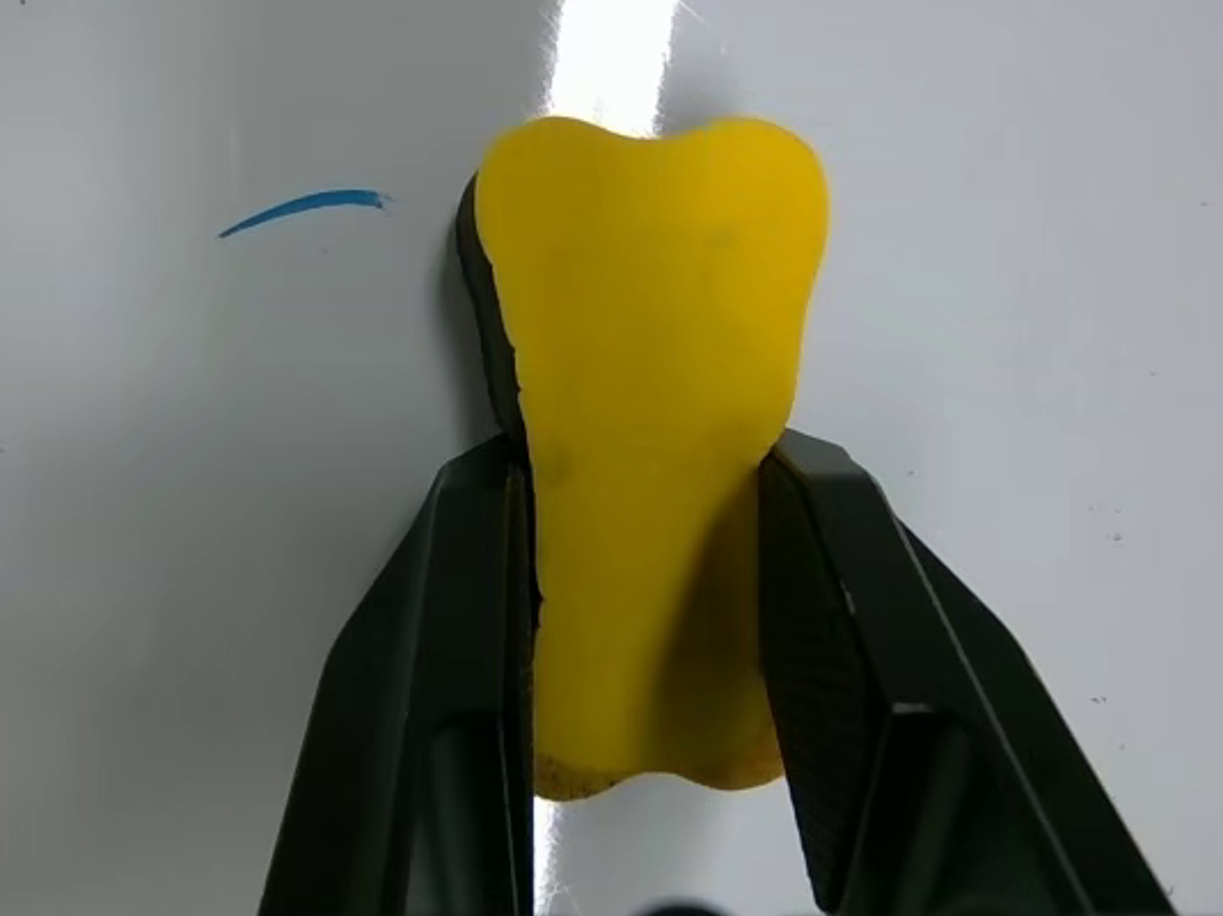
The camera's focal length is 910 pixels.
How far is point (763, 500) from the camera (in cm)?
8.6
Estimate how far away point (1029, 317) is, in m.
0.12
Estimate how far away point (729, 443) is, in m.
0.09
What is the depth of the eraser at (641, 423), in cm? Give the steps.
Real size ≈ 6.3 cm
Edge pixels: (641, 138), (641, 772)
Apparent size = 772 − 138 = 634 px
Depth = focal length × real size / apparent size = 910 × 6.3 / 634 = 9.0 cm
